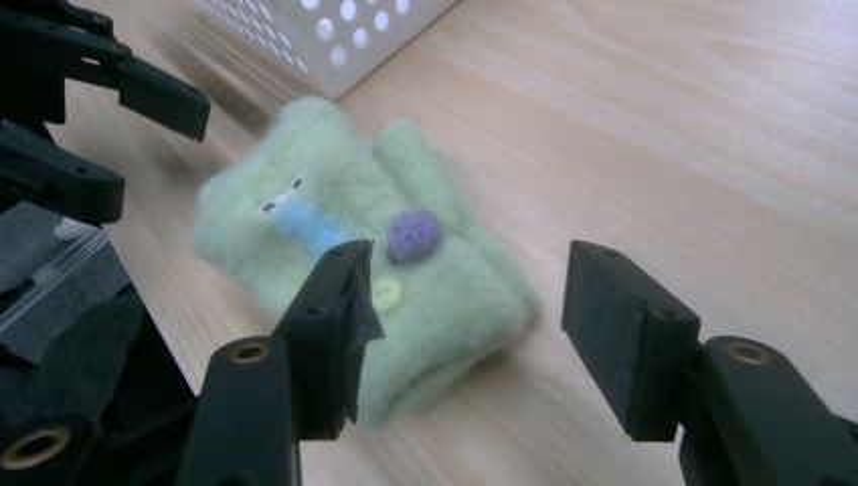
From the pale green fluffy cloth at pixel (x=320, y=189), how far is the small purple knob at pixel (x=415, y=227)?

34 mm.

How wide is the small purple knob, for grasping purposes?

17 mm.

